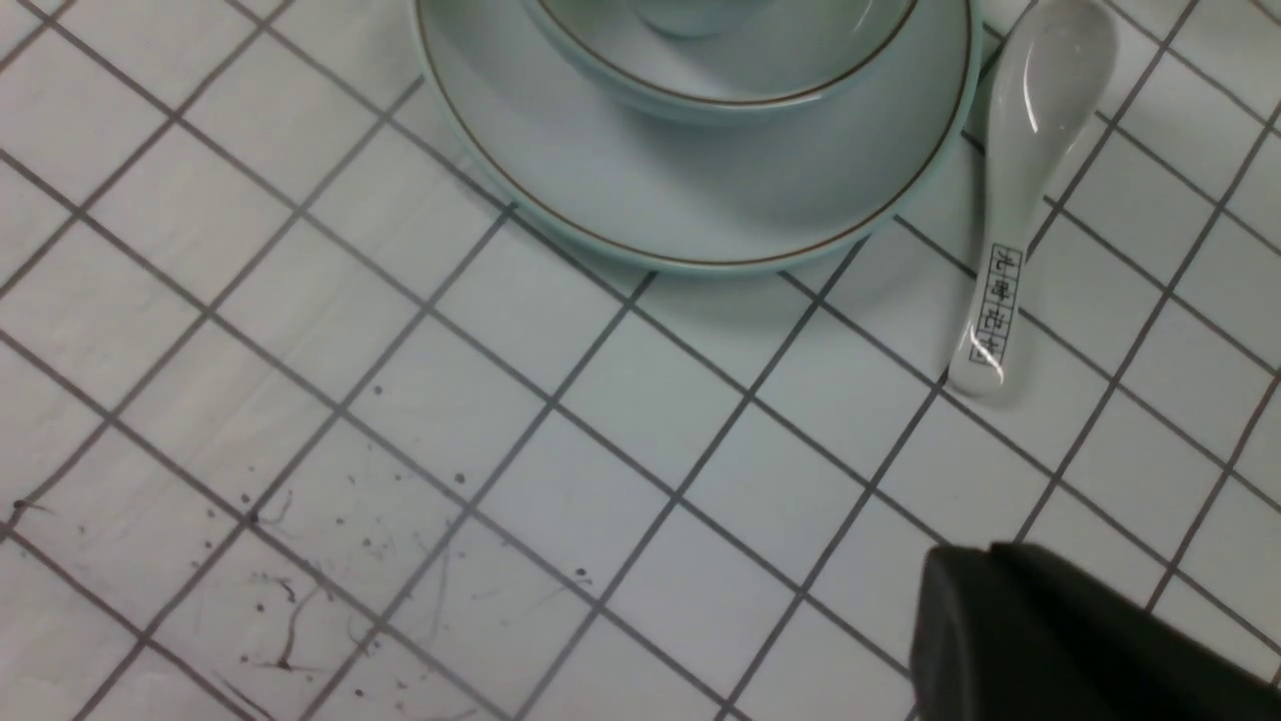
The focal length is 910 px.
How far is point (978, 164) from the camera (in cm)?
31.1
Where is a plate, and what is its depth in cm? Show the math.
Location: (709, 201)
Edge pixels: (460, 137), (956, 137)
Size in pixels = 956 - 460 = 496 px
Real size ≈ 15.2 cm
Depth = focal length × real size / size in pixels = 910 × 15.2 / 496 = 27.9 cm
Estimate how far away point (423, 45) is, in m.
0.269
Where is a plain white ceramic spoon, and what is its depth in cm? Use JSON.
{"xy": [1056, 66], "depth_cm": 29.6}
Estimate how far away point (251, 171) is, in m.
0.276
